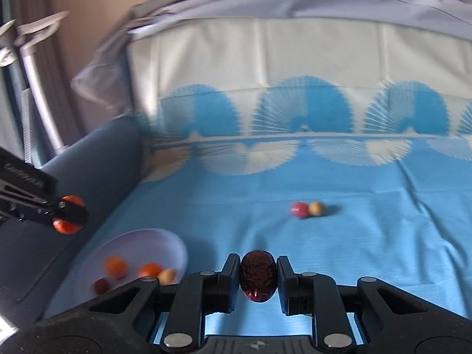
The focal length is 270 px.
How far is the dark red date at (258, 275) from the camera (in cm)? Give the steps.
Real size ~ 2.6 cm
Opposite edges: (258, 250), (258, 302)
Size in pixels = 302 - 250 = 52 px
Distance = focal length * real size / size in pixels = 270 * 2.6 / 52 = 13.5 cm
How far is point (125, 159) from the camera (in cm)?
64.1
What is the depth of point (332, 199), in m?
0.483
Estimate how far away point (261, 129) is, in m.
0.705
